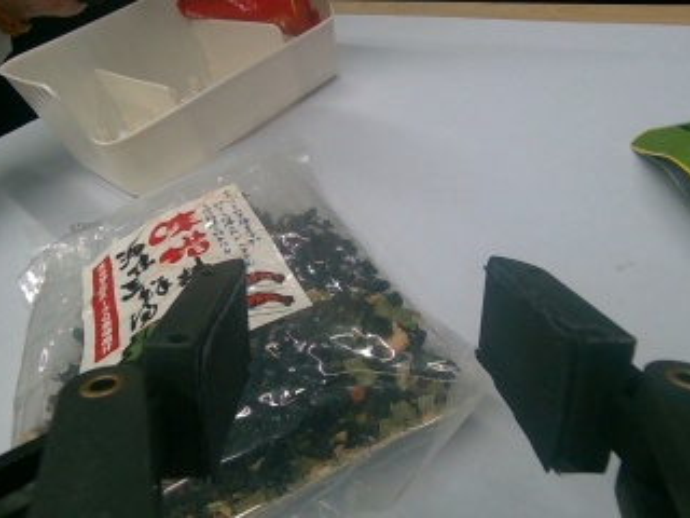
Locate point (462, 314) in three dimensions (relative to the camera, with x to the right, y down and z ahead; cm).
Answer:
(5.0, 2.4, 20.2)

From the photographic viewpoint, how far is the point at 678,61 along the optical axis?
31.3cm

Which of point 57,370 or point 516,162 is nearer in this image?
point 57,370

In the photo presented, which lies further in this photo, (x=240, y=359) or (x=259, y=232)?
(x=259, y=232)

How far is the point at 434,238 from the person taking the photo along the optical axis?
23.9 cm

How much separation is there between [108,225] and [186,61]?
207mm

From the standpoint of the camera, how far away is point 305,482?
0.483 feet

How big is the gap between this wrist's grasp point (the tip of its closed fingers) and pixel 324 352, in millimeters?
62

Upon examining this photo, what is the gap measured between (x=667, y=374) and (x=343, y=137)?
285 millimetres

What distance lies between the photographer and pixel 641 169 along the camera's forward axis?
246mm

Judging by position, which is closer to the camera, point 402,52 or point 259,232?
point 259,232

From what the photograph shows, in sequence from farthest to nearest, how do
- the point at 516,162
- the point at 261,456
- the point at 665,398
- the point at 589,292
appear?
the point at 516,162, the point at 589,292, the point at 261,456, the point at 665,398

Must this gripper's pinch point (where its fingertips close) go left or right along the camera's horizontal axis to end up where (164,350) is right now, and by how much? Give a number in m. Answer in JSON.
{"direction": "left", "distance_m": 0.031}

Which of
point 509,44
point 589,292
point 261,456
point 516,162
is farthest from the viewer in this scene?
point 509,44

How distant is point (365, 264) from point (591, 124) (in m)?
0.178

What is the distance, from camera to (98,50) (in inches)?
14.56

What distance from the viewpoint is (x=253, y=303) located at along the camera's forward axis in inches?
7.54

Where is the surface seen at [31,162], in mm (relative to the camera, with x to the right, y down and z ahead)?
(-288, -88, 416)

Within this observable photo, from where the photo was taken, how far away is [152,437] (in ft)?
0.190

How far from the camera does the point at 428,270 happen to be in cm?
22.4

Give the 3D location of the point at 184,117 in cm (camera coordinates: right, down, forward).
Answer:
(-10.8, -9.5, 31.0)

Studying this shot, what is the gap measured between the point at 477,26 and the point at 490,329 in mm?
409

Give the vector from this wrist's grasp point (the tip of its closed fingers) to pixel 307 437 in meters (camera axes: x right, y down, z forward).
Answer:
(-0.017, 0.049, 0.039)

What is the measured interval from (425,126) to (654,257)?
0.542ft

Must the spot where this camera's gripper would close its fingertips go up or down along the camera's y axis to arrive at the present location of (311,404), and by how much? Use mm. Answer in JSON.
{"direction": "down", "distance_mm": 40}

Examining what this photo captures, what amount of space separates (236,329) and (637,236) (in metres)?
0.198

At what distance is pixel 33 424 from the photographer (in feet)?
0.621
